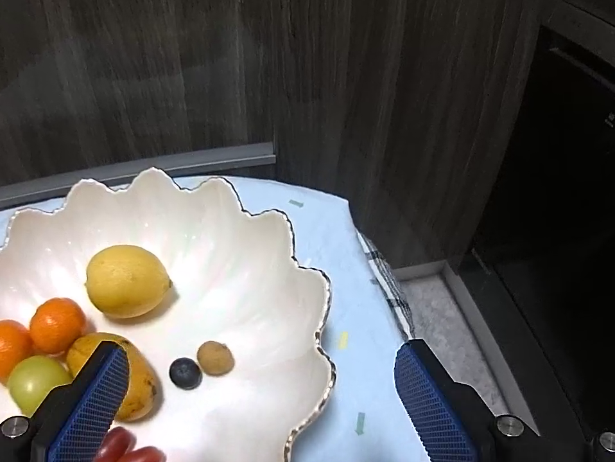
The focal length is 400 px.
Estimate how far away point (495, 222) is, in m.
0.650
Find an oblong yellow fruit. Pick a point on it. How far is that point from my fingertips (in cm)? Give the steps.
Where the fingertips would meet: at (264, 345), depth: about 12.9 cm
Oblong yellow fruit: at (125, 279), depth: about 26.2 cm
Forward = object depth - fingertip depth = 26.2 - 12.9 = 13.3 cm
Right of the fingertips: about -9.5 cm
Down from the fingertips: about -0.7 cm
Distance = sqrt(forward^2 + right^2 + down^2) = sqrt(13.3^2 + (-9.5)^2 + (-0.7)^2) = 16.4 cm
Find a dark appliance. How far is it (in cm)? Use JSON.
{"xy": [596, 331], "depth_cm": 42.1}
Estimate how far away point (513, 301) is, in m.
0.623
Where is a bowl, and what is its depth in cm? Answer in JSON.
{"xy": [239, 291], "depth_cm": 29.4}
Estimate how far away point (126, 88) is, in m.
0.468
